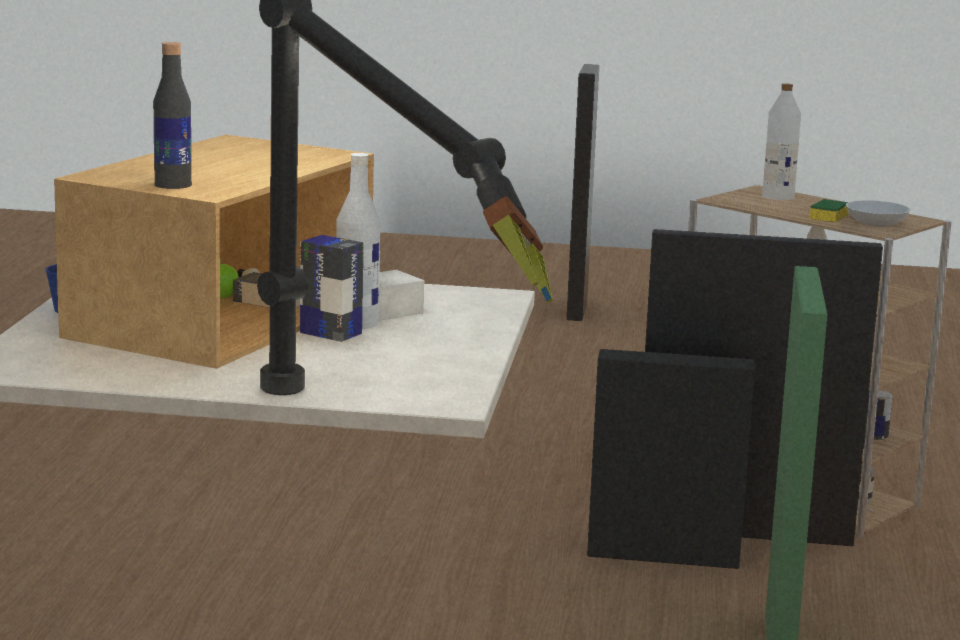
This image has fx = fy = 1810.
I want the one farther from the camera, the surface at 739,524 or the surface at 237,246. The surface at 739,524
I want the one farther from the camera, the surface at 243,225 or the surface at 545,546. The surface at 545,546
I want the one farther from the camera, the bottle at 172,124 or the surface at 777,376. The surface at 777,376
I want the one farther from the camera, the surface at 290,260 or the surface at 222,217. The surface at 222,217
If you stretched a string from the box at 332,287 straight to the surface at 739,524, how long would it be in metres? 1.77 metres
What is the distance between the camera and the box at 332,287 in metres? 3.06 metres
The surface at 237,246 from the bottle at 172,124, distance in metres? 0.57 metres
